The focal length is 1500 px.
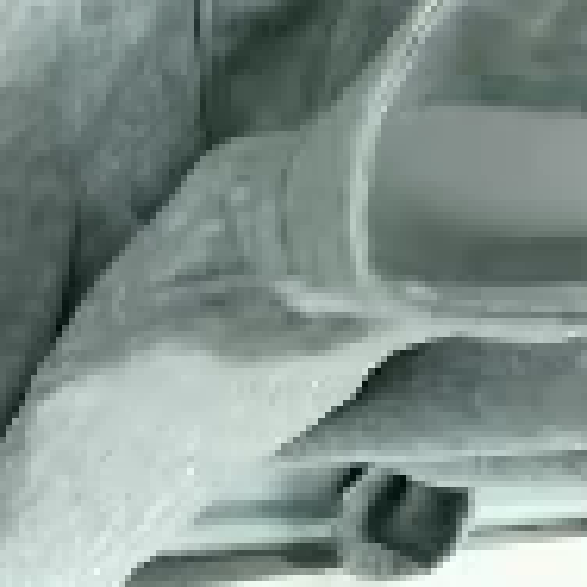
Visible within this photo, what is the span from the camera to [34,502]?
0.328m

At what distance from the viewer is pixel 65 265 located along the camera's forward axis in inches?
13.44

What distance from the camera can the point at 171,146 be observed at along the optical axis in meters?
0.387

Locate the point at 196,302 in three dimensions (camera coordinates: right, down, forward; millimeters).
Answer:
(-19, 2, 297)

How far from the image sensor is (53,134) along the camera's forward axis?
12.44 inches

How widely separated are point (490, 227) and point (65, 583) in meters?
0.132

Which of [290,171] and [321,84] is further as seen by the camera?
[321,84]

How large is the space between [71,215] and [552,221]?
0.108 m

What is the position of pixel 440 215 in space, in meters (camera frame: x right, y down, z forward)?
(0.033, -0.017, 0.335)

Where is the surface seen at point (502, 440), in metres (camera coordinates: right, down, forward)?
(0.051, 0.036, 0.372)

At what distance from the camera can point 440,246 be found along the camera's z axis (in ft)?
1.111

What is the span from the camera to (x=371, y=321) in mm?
284

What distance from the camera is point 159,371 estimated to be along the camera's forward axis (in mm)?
304

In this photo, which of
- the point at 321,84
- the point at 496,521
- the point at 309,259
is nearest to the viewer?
the point at 309,259

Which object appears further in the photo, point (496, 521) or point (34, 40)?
point (496, 521)

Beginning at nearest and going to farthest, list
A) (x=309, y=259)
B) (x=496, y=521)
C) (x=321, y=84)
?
1. (x=309, y=259)
2. (x=321, y=84)
3. (x=496, y=521)

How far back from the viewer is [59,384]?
0.309 m

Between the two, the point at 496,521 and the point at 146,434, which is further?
the point at 496,521

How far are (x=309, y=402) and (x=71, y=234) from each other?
0.216 feet

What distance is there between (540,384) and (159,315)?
0.361ft

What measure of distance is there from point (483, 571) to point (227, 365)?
0.460m

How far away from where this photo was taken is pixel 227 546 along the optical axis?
55.0cm
